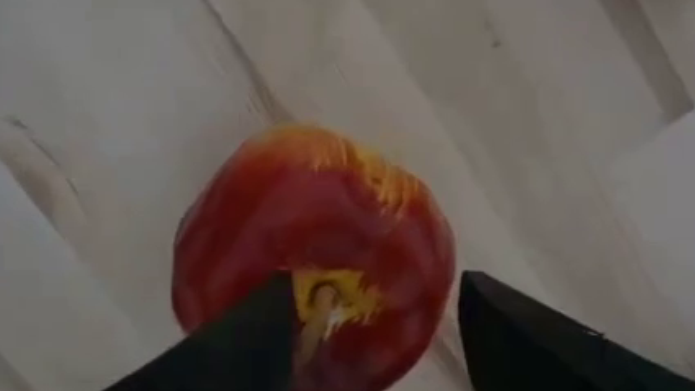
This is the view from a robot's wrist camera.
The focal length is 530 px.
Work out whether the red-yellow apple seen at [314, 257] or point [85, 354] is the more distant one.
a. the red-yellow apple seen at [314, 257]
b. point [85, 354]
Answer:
b
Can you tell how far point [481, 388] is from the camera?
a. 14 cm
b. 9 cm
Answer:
b
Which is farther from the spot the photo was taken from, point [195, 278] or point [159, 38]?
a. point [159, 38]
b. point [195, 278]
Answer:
a
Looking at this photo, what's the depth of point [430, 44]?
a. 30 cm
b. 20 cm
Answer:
b
